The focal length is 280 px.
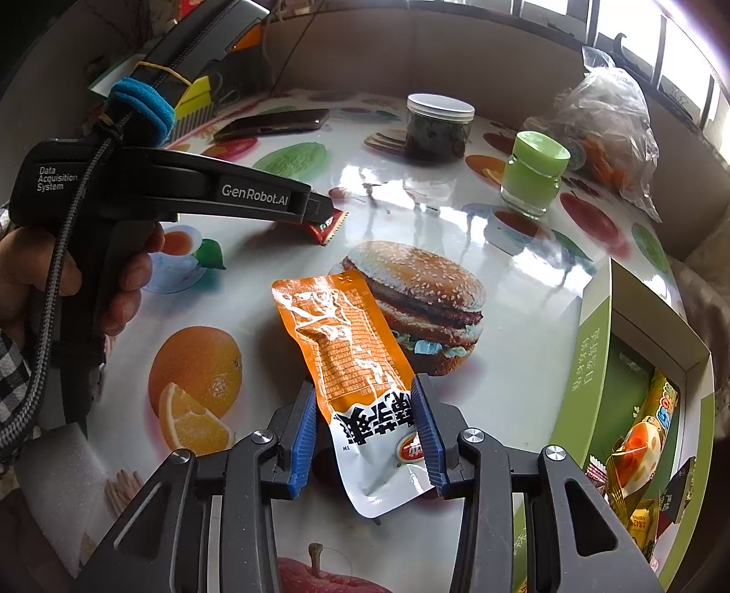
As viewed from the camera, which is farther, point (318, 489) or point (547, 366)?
point (547, 366)

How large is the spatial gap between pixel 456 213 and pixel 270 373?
0.174 meters

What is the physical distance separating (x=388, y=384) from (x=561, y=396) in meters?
0.100

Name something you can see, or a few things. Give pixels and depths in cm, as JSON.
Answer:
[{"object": "orange snack packet", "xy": [342, 338], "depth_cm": 12.1}]

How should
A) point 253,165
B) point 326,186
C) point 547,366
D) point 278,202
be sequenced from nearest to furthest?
1. point 278,202
2. point 547,366
3. point 326,186
4. point 253,165

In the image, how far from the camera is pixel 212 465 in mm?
62

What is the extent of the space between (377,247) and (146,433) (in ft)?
0.601

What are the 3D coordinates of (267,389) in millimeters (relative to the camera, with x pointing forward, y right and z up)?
(128, -47, -39)

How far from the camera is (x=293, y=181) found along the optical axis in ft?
0.339

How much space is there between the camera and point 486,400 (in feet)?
0.405

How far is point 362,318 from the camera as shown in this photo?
13.1 cm

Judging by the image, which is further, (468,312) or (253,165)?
(253,165)

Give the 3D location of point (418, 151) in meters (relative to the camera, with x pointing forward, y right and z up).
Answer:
(0.253, 0.057, 0.165)

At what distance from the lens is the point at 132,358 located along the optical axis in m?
0.133

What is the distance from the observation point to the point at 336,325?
0.408ft

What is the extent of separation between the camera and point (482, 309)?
15.3 centimetres

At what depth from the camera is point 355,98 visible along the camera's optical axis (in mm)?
398
